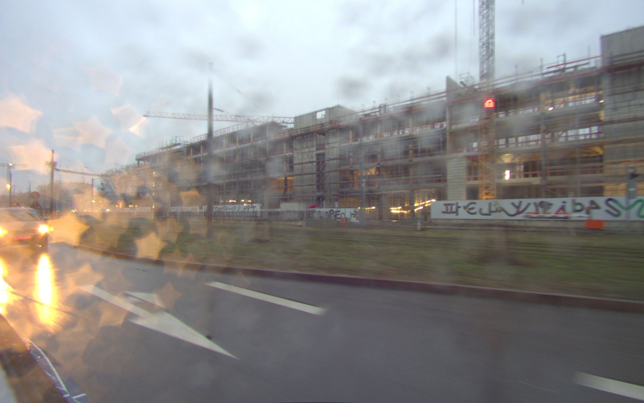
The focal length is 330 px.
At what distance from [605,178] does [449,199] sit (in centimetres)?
1608

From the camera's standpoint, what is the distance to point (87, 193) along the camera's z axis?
117 ft

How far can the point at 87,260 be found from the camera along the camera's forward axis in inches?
398

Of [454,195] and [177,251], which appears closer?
[177,251]

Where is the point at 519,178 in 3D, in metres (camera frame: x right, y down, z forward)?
(29.06, -3.08, 48.01)

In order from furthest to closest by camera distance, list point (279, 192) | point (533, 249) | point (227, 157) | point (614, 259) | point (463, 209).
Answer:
point (227, 157) → point (279, 192) → point (463, 209) → point (533, 249) → point (614, 259)

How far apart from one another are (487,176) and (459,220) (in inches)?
350

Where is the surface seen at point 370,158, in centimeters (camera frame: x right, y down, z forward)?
(949, -717, 5920)

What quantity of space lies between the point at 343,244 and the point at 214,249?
20.7 feet

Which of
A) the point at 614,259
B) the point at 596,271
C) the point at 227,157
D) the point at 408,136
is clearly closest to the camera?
the point at 596,271

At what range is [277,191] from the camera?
6825 cm

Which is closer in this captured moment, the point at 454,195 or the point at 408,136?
the point at 454,195

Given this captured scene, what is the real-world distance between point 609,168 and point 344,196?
3053 cm

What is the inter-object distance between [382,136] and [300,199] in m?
20.2

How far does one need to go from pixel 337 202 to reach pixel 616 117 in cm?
3365

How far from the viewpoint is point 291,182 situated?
72.2 meters

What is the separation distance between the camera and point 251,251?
37.7 ft

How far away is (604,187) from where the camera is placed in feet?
134

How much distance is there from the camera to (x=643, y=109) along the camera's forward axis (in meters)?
32.5

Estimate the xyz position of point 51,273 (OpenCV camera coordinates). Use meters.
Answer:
(-6.34, 1.71, 8.00)

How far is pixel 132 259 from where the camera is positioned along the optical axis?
31.6 ft

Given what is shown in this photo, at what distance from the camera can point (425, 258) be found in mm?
10673

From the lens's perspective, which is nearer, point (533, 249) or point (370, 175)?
point (533, 249)
